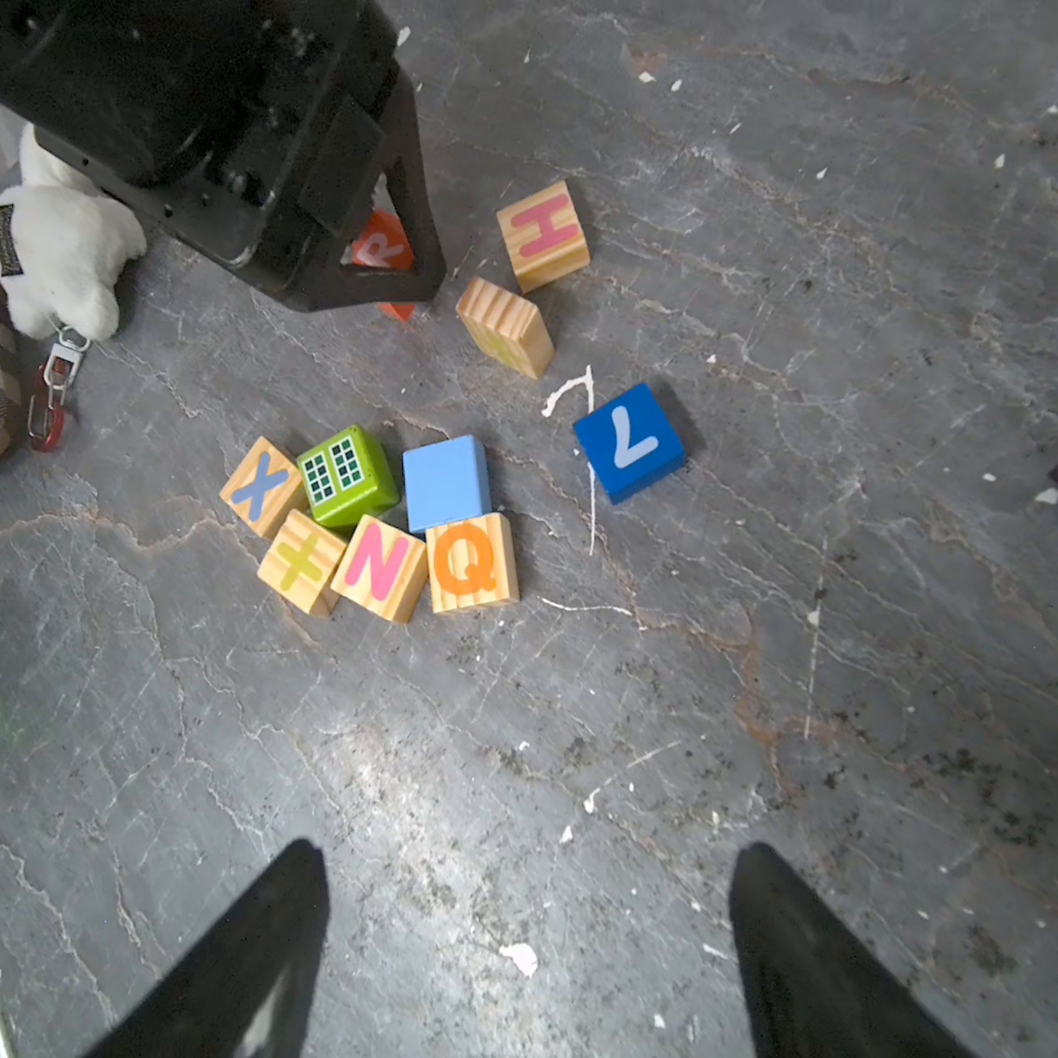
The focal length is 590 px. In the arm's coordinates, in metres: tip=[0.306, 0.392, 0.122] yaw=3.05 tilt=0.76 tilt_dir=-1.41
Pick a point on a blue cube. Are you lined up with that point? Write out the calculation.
Blue cube: pixel (629, 438)
Going straight down, the gripper lands at: (614, 783)
Gap right in the picture ≈ 0.009 m
Gap up in the picture ≈ 0.107 m
Picture right, in the arm's axes = (cos(yaw), sin(yaw)) = (cos(3.05), sin(3.05)) = (-0.996, 0.091)
Picture up, in the arm's axes = (-sin(yaw), cos(yaw)) = (-0.091, -0.996)
Move = gap right · picture right + gap up · picture up = 0.009 · (-0.996, 0.091) + 0.107 · (-0.091, -0.996) = (-0.019, -0.106) m
Goal = tip + move = (0.306, 0.392) + (-0.019, -0.106) = (0.287, 0.286) m
Length of the move = √((-0.019)² + (-0.106)²) = 0.108 m
Lined up (within 0.02 m)? 0.108 ≥ 0.02, so no
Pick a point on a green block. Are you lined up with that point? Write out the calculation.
Green block: pixel (347, 475)
Going straight down, the gripper lands at: (614, 783)
Gap right in the picture ≈ -0.097 m
Gap up in the picture ≈ 0.101 m
Picture right, in the arm's axes = (cos(yaw), sin(yaw)) = (cos(3.05), sin(3.05)) = (-0.996, 0.091)
Picture up, in the arm's axes = (-sin(yaw), cos(yaw)) = (-0.091, -0.996)
Move = gap right · picture right + gap up · picture up = -0.097 · (-0.996, 0.091) + 0.101 · (-0.091, -0.996) = (0.087, -0.109) m
Goal = tip + move = (0.306, 0.392) + (0.087, -0.109) = (0.393, 0.283) m
Length of the move = √(0.087² + (-0.109)²) = 0.139 m
Lined up (within 0.02 m)? 0.139 ≥ 0.02, so no
